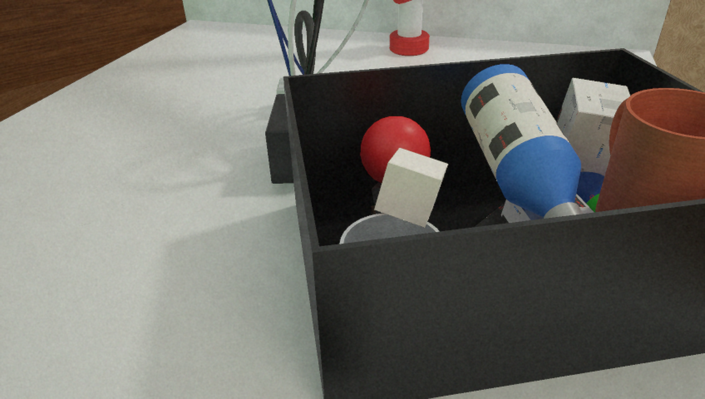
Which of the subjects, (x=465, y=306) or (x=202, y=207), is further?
(x=202, y=207)

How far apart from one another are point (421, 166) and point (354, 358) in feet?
0.532

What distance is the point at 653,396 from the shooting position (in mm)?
432

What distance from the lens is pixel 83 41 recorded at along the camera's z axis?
2932 mm

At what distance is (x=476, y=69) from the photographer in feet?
1.974

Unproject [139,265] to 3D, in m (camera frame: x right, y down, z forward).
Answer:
(-0.233, 0.072, 0.580)

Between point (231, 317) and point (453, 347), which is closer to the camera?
point (453, 347)

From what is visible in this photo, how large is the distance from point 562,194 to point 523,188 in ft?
0.102

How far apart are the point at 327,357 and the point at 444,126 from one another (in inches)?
13.65

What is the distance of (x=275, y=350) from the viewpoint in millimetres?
480

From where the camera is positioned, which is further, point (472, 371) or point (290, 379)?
point (290, 379)

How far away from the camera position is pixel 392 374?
410 mm

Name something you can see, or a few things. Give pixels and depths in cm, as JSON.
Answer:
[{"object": "cube", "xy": [410, 187], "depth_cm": 43.2}]

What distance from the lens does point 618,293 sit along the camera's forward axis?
1.314ft

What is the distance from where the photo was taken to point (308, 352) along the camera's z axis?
0.477 meters

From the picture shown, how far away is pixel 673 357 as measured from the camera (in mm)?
463

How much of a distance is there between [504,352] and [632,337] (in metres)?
0.112

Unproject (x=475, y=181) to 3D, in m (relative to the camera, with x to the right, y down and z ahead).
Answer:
(0.161, -0.023, 0.690)
